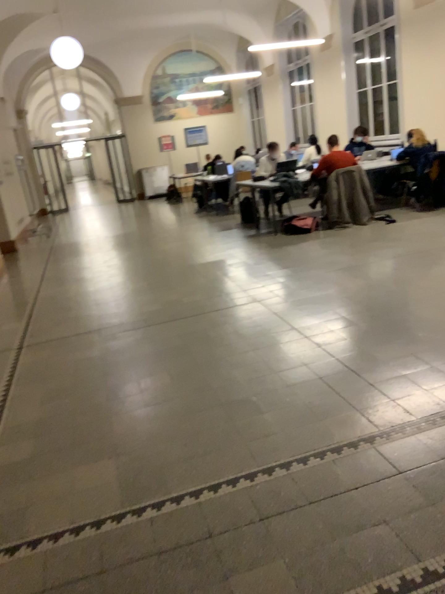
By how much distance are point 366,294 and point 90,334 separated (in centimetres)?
232

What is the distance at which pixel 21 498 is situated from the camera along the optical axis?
2172mm

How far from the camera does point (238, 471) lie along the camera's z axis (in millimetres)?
2152

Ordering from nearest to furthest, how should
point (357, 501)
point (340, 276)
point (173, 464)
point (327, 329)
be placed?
1. point (357, 501)
2. point (173, 464)
3. point (327, 329)
4. point (340, 276)

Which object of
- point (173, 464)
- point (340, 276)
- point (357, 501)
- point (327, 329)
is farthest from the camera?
point (340, 276)

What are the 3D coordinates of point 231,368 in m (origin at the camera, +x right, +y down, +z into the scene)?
(0.07, 0.50, 3.17)

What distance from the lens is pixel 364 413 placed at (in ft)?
8.04

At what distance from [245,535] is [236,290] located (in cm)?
309

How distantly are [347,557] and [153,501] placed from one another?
0.80m

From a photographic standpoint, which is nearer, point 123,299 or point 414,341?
point 414,341

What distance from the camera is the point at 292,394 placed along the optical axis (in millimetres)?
2736

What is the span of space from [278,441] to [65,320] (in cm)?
288

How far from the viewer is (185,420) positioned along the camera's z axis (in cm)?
264

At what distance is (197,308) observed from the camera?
14.5ft

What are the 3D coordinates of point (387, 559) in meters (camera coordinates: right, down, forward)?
(0.54, 0.87, 1.61)

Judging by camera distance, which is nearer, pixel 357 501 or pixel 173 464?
pixel 357 501

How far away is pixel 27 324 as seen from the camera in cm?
463

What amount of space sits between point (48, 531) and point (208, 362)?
1.57 m

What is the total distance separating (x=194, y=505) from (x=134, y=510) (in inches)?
9.7

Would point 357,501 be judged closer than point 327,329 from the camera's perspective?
Yes

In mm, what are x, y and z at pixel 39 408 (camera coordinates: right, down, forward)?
(-1103, 713, 3008)

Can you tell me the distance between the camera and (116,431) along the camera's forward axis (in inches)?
103

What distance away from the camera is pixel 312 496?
1.94 metres
